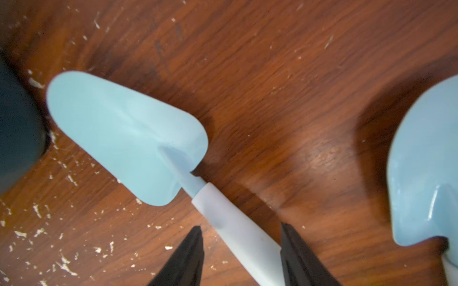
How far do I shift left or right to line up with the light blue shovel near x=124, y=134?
8.5 cm left
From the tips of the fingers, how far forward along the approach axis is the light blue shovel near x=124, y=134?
4.7 cm
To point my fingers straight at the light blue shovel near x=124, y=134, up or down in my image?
Up
